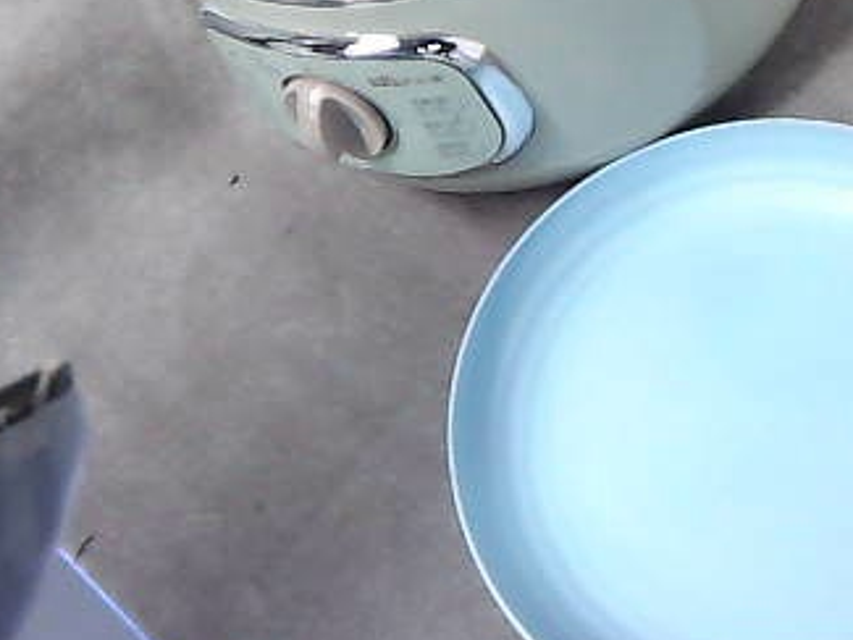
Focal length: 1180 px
Question: To get the tool pointing straight at the plate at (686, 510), which way do I go and by how much? Tell me briefly.
Answer: Correction is 5.8 centimeters to the right and 16.2 centimeters down.

